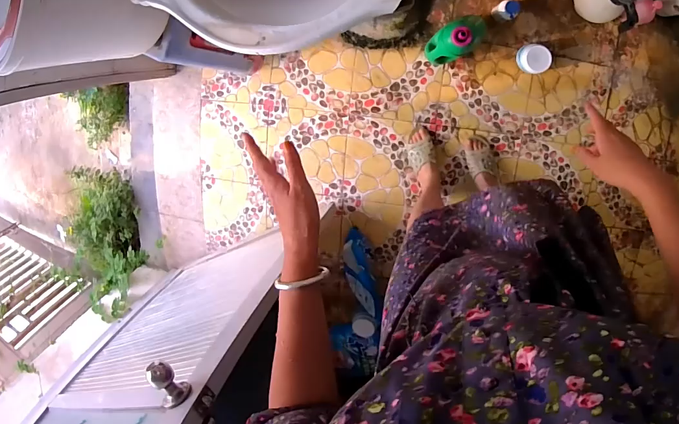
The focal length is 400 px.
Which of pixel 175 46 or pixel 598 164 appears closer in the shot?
pixel 598 164

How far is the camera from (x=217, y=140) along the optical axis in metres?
1.506

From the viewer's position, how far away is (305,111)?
137.4 centimetres

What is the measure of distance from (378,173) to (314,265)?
955 millimetres

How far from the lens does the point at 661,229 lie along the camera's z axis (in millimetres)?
341

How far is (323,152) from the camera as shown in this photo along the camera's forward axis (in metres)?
1.407

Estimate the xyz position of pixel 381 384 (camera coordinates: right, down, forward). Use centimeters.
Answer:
(2.5, 13.3, 28.9)

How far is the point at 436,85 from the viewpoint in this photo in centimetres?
124.0

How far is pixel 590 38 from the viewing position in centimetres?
105.0

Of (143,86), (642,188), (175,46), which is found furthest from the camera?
(143,86)

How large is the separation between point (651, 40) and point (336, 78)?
3.755ft

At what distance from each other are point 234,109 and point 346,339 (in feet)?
3.295

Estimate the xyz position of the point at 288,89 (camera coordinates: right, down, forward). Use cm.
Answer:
(-19.3, -41.8, 135.6)

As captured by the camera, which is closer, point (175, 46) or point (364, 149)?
point (175, 46)

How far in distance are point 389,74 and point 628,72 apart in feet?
2.813

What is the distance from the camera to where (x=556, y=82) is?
1.133m

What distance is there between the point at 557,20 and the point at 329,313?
55.37 inches

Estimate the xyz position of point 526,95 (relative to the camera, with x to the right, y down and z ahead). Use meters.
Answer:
(0.604, -0.385, 1.171)

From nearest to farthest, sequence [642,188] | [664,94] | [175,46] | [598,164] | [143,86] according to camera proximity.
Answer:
[642,188]
[598,164]
[175,46]
[664,94]
[143,86]

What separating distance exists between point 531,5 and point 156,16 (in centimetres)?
112.4

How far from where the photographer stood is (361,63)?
4.155 ft

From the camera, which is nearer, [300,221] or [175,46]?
[300,221]

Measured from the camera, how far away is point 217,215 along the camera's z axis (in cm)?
162.8
